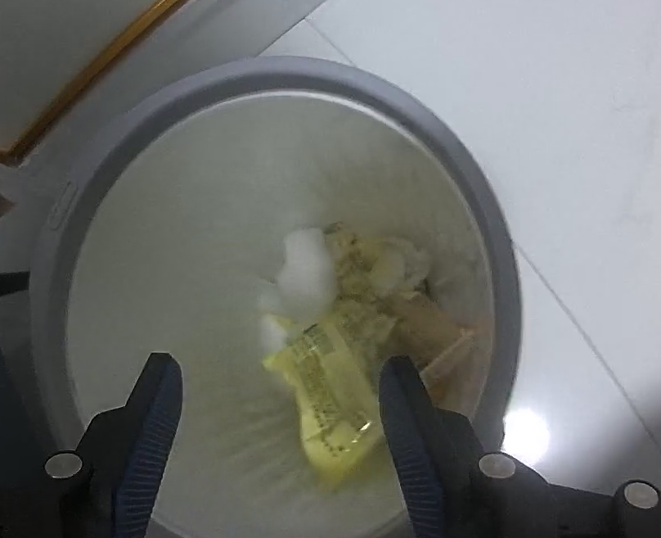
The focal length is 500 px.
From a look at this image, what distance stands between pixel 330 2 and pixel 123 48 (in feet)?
0.674

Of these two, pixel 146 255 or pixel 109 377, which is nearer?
pixel 109 377

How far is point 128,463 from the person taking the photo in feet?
0.261

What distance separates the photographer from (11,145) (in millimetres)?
346

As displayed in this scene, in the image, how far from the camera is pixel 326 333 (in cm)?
31.8

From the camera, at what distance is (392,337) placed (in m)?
0.293

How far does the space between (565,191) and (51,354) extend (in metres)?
0.356

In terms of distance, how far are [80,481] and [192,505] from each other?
0.470ft

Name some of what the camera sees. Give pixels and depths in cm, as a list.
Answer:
- yellow wrapper [331, 406]: 26.0 cm
- bin [98, 193]: 20.1 cm

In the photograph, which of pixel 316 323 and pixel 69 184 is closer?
pixel 69 184

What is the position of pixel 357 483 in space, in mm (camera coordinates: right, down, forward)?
(14, 98, 216)

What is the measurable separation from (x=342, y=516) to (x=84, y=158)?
0.184m

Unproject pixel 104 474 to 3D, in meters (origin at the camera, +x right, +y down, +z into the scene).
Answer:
(-0.038, 0.036, 0.075)

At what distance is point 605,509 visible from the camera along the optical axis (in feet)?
0.230

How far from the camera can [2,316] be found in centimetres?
42.1

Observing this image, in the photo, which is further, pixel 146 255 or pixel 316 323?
pixel 316 323

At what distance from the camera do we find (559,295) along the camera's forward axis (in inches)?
13.72

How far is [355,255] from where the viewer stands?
0.355 metres
